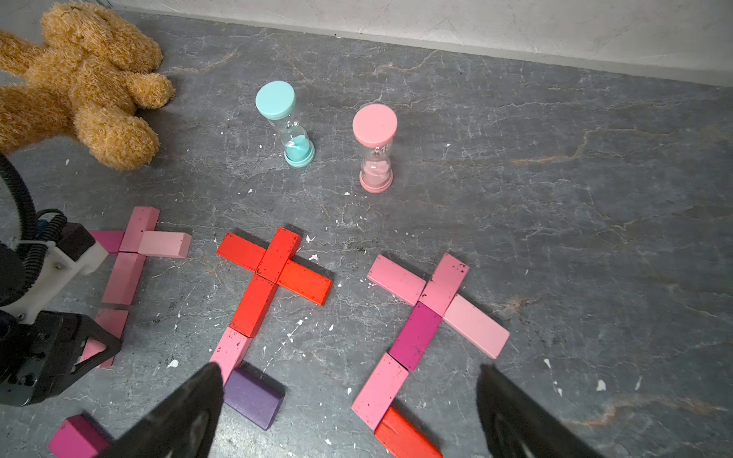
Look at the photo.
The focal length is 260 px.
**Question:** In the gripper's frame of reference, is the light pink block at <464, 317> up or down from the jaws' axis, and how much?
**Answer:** 0.106 m down

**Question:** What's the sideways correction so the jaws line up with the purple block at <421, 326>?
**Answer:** 0.069 m right

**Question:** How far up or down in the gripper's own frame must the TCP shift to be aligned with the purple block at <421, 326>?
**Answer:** 0.116 m down

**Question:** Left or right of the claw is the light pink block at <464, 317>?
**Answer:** Right

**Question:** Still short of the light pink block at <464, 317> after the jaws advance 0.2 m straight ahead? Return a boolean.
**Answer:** False

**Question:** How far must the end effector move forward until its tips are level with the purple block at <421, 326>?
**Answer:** 0.135 m

